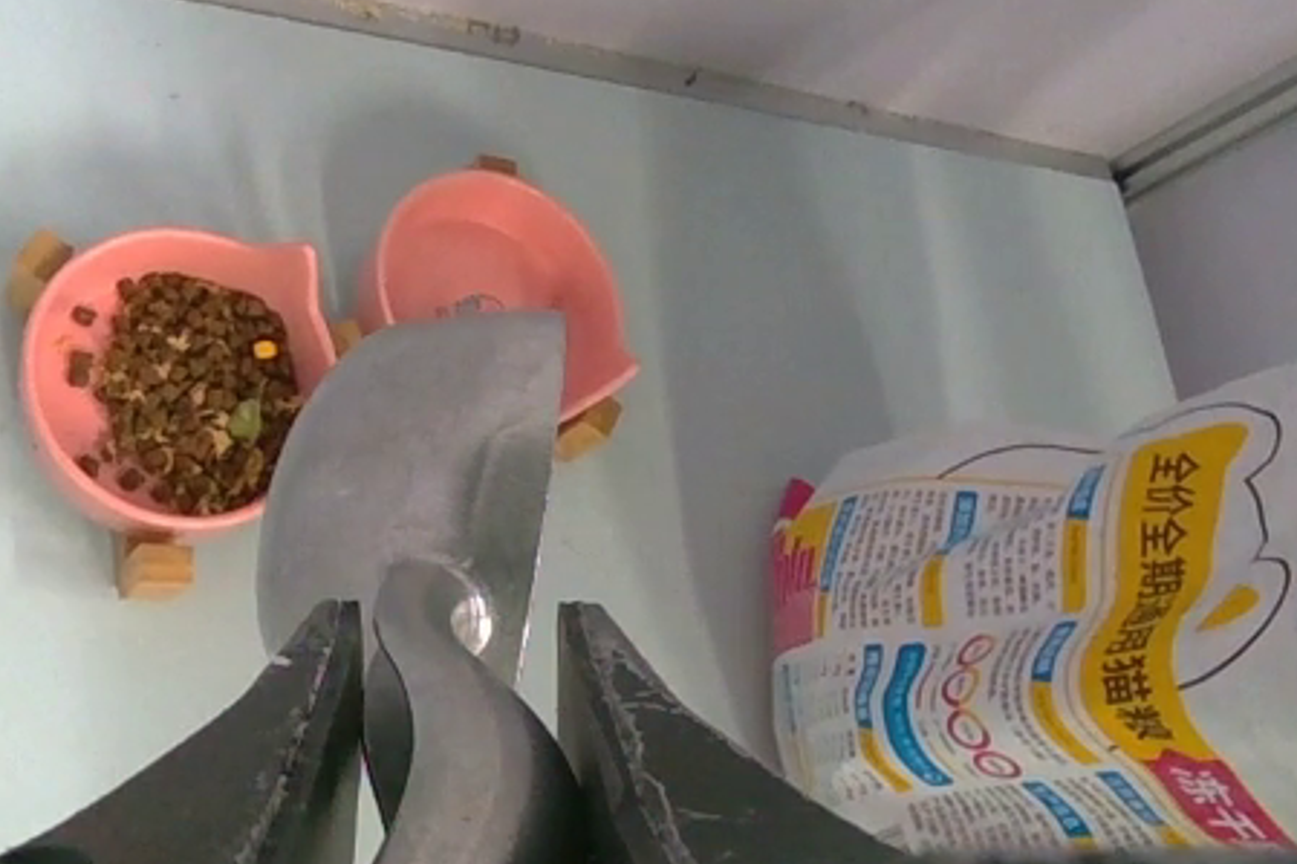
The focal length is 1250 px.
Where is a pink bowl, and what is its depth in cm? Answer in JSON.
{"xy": [486, 249], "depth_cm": 61.4}
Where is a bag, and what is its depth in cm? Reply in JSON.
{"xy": [1243, 631], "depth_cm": 39.5}
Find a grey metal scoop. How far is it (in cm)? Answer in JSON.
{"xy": [408, 489], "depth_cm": 18.1}
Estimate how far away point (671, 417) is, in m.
0.674
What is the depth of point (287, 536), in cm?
19.3
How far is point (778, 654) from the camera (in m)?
0.614
